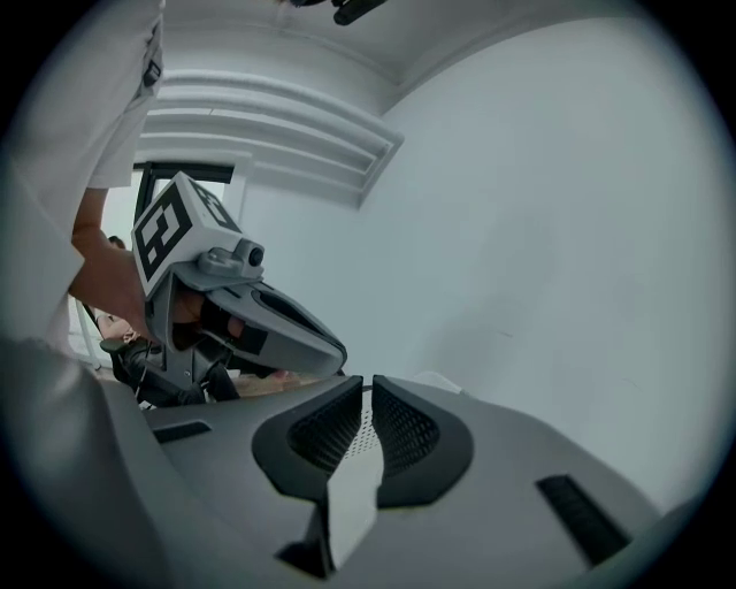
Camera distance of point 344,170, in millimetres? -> Close to 1272 mm.
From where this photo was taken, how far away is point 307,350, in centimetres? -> It's about 10.9 cm away.
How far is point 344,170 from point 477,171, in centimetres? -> It comes to 109.8 cm.
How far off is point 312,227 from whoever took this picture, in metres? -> Estimated at 1.283 m.
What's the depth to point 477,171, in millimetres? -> 568 mm from the camera.
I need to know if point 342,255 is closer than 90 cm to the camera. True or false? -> false
